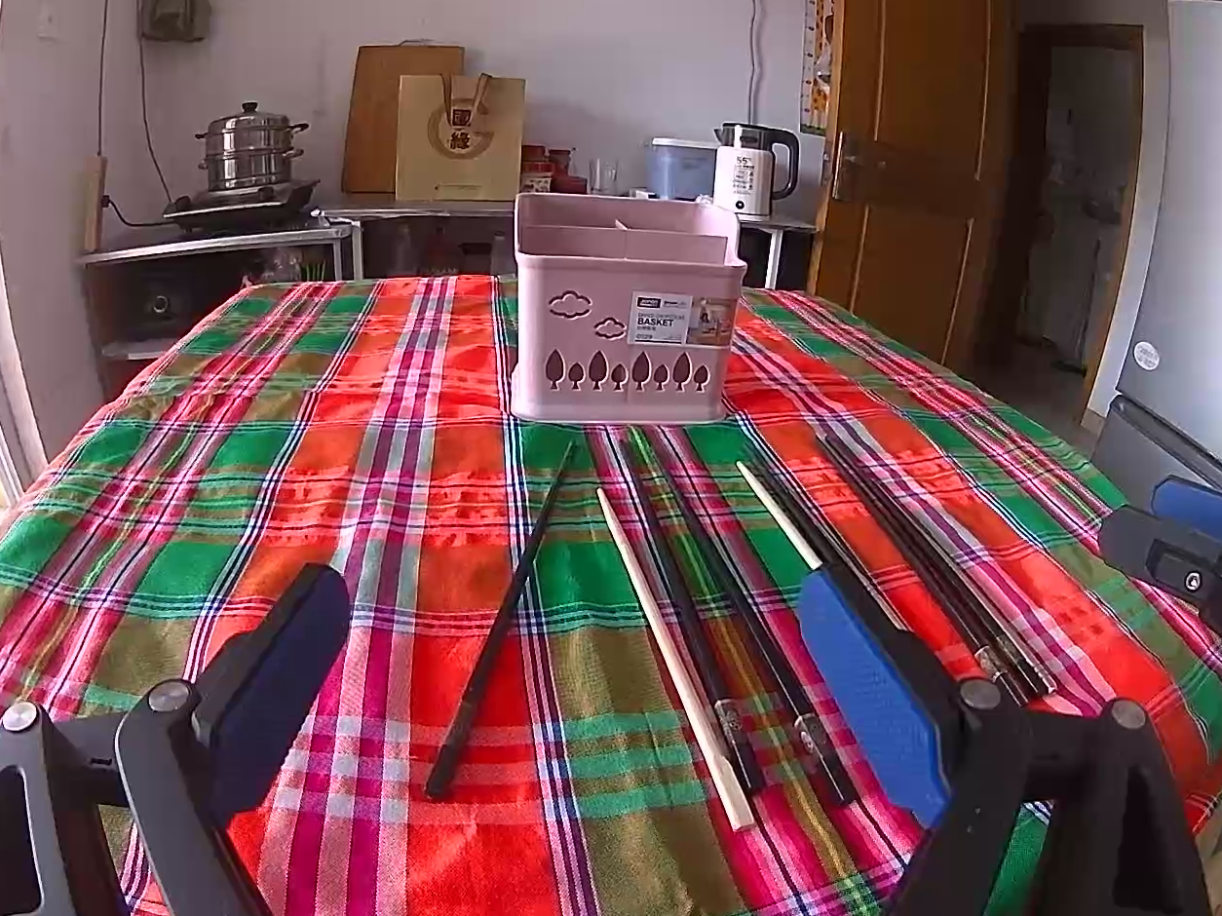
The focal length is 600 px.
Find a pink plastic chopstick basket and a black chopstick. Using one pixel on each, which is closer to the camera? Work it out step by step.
Pink plastic chopstick basket: at (630, 288), depth ≈ 36.2 cm
Black chopstick: at (456, 737), depth ≈ 17.6 cm
Comparison: 17.6 < 36.2
Closer to the camera: black chopstick
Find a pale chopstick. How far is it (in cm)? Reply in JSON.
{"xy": [721, 768], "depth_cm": 16.8}
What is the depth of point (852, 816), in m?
0.145
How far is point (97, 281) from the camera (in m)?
1.122
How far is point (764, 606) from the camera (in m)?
0.243
